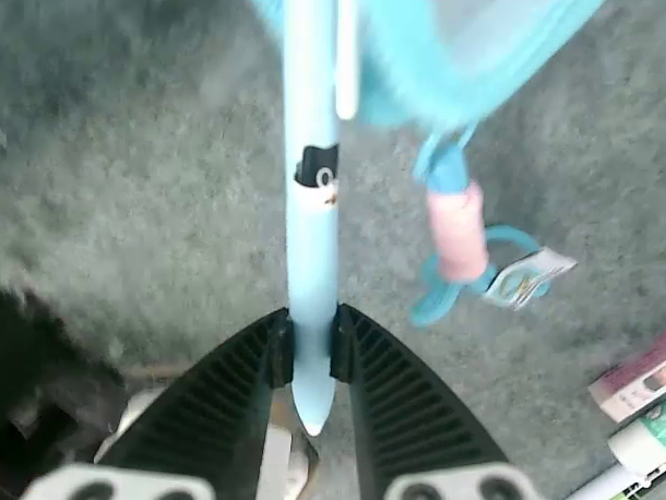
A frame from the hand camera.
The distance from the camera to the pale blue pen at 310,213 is 11.7 cm.
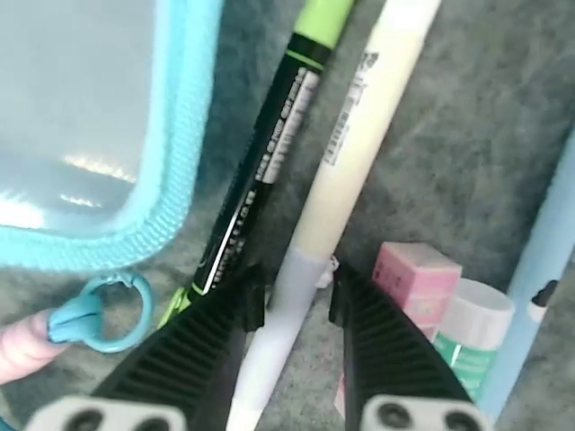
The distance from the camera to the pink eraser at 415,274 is 10.4 cm.
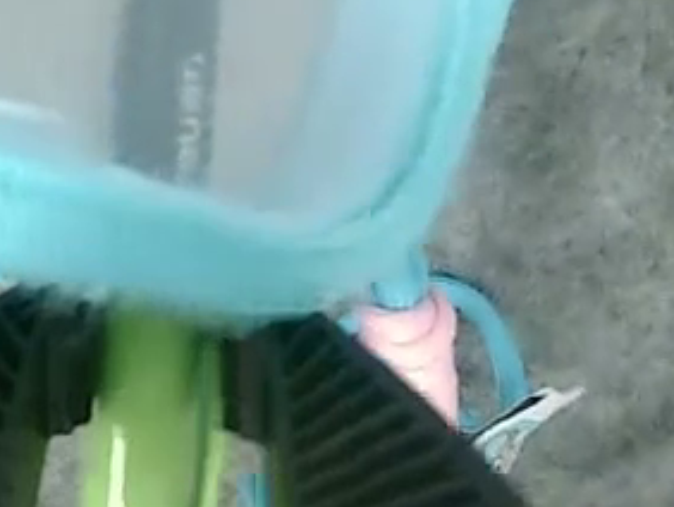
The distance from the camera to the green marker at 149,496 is 13.1 cm.
